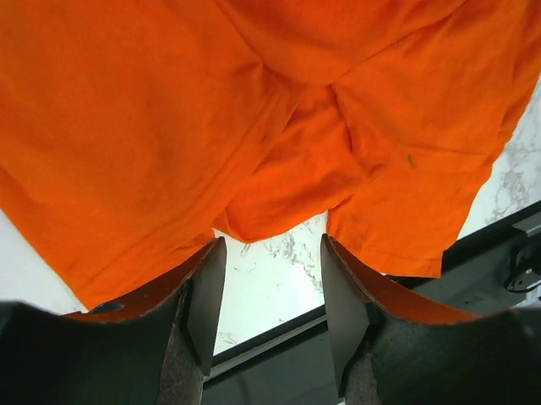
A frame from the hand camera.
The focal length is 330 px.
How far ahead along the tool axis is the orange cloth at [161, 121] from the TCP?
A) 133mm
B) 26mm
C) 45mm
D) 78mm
D
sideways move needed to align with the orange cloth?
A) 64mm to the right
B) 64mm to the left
B
